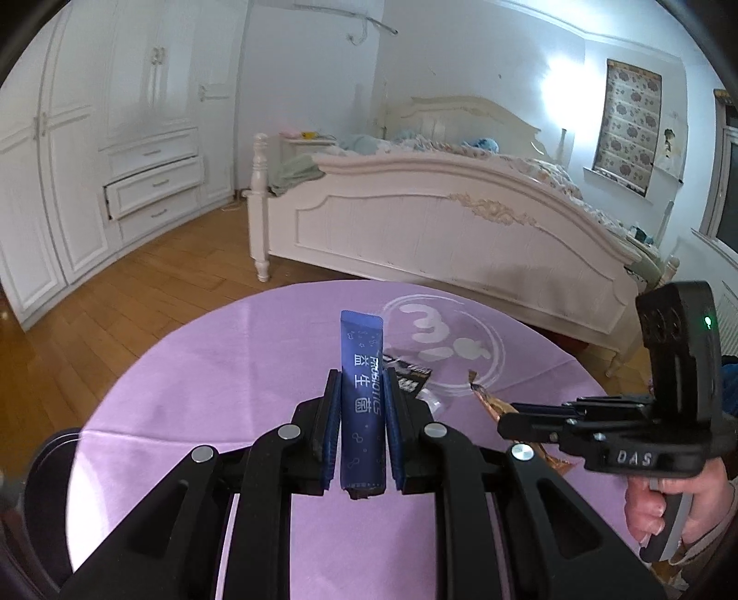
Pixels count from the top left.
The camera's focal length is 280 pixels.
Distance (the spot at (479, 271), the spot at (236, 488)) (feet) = 3.7
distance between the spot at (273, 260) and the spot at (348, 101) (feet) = 7.0
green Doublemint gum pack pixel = not in this picture
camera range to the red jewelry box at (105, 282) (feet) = not in frame
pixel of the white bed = (461, 216)
